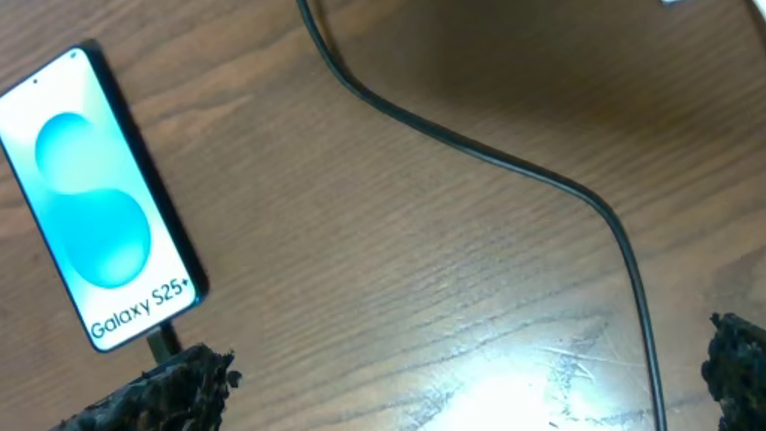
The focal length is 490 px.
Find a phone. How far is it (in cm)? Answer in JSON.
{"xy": [75, 150], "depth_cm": 26.1}
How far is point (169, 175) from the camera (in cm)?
26.3
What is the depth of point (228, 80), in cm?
25.7
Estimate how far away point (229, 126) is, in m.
0.26
